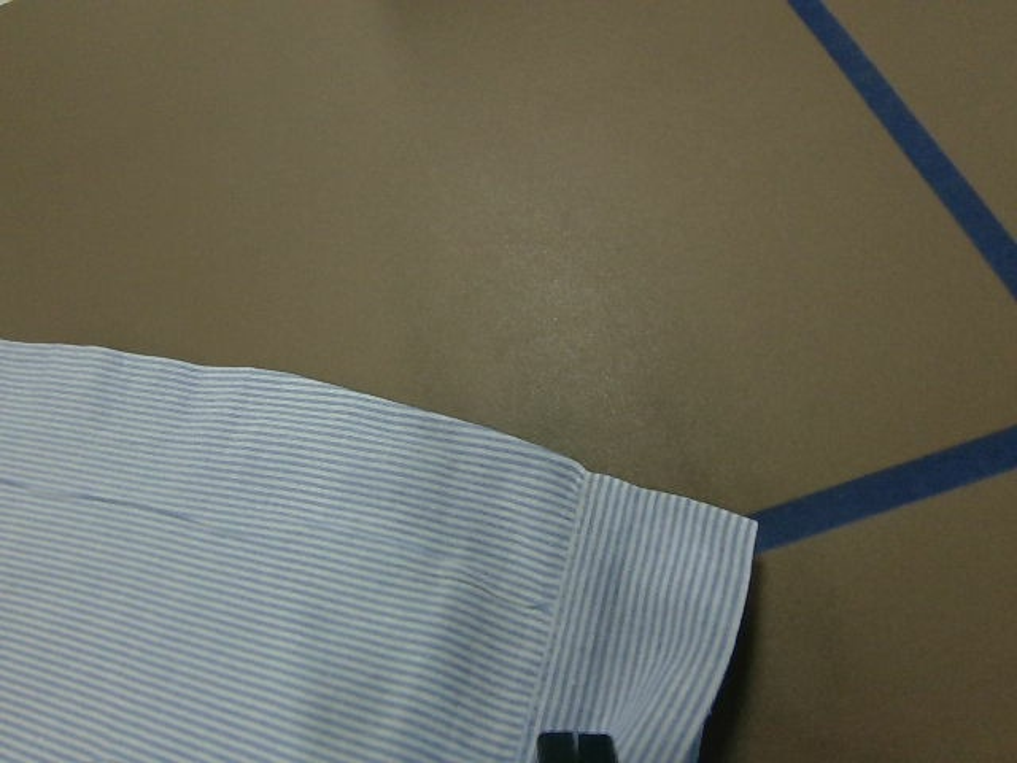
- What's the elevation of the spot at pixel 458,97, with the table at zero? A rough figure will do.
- 0 centimeters
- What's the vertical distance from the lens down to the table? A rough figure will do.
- 19 centimeters
